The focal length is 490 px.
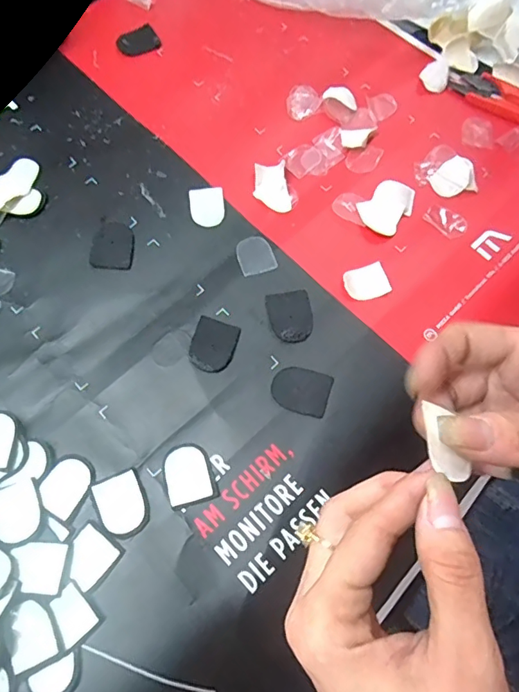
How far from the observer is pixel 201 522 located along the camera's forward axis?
0.888ft

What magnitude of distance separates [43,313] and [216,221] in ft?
0.43

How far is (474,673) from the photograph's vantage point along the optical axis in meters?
0.15

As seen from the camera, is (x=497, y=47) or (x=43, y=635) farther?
(x=497, y=47)

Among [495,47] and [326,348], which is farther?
[495,47]

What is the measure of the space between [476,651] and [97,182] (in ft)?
1.13

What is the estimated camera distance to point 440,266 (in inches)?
13.02

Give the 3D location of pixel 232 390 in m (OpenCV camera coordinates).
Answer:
(-0.016, 0.027, 0.298)

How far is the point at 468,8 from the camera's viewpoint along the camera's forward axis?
1.233 ft

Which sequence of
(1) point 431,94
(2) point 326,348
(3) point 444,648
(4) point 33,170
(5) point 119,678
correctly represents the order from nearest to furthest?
(3) point 444,648, (5) point 119,678, (2) point 326,348, (4) point 33,170, (1) point 431,94

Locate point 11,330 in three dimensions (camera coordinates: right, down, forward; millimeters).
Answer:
(-157, -10, 309)

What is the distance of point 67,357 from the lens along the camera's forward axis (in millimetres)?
305

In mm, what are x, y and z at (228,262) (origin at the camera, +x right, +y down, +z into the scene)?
(-21, -56, 330)

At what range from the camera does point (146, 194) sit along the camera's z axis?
0.35 metres

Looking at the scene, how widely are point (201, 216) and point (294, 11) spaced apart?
20.9 centimetres

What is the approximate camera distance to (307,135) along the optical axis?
37.0 centimetres

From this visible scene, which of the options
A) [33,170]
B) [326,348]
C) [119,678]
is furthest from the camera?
[33,170]

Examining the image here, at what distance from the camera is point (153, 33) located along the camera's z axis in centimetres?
40.5

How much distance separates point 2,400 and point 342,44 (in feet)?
1.23

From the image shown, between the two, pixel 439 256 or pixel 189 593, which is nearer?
pixel 189 593

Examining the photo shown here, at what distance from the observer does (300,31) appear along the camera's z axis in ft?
1.32

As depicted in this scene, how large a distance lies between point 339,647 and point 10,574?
0.585ft
